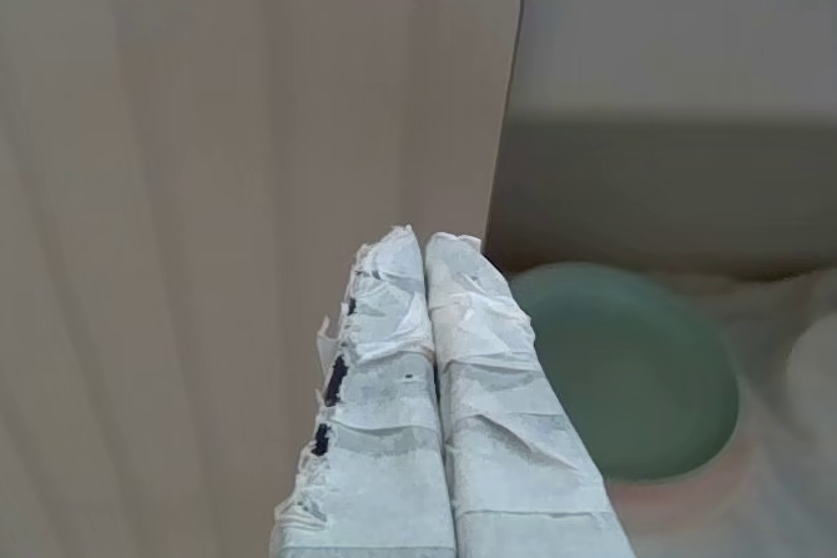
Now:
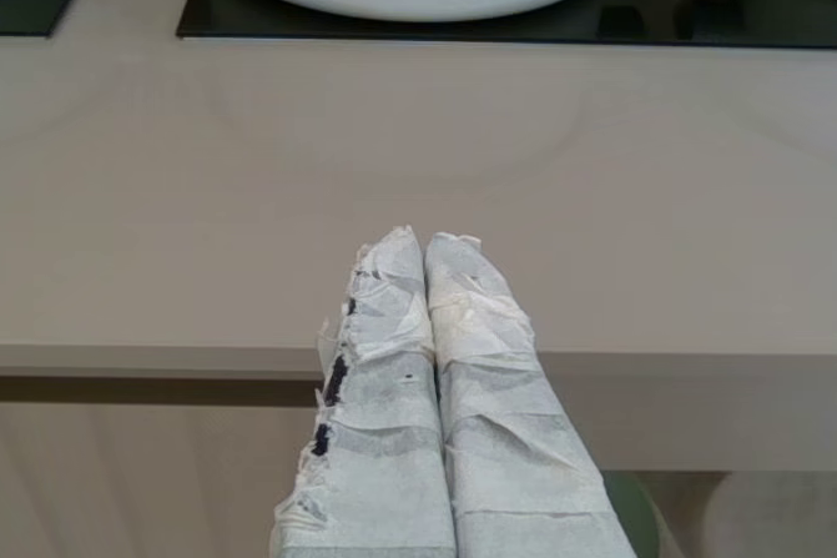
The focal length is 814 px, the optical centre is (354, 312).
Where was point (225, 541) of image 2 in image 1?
[227, 151]
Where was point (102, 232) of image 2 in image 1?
out of view
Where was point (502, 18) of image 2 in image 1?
out of view
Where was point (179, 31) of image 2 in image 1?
out of view
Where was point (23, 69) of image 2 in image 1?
out of view
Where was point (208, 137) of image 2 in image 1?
out of view
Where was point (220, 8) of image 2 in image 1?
out of view
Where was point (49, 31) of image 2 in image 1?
out of view
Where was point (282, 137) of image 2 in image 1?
out of view
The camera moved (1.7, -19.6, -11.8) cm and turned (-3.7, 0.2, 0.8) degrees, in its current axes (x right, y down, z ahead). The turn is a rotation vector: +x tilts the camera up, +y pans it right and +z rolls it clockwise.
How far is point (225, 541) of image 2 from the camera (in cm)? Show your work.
Match in image 1: (227, 151)
Lens distortion: small
Without the rotation = (227, 151) rotated by (3.7, -0.2, -0.8) degrees = (220, 97)
Shift in y = 97 - 541 = -444 px
Pixels from centre = 97 - 312 = -215 px
Depth = (focal length × move down - pixels from centre × move ahead) / shift = (814 × (-19.6) - (-215) × (-11.8)) / (-444) = (-15954.4 - 2537) / (-444) = -18491.4 / (-444) = 41.6 cm
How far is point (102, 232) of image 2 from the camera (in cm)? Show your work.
Match in image 1: out of view, so can't triangulate
Estimated depth ≈ 38.4 cm
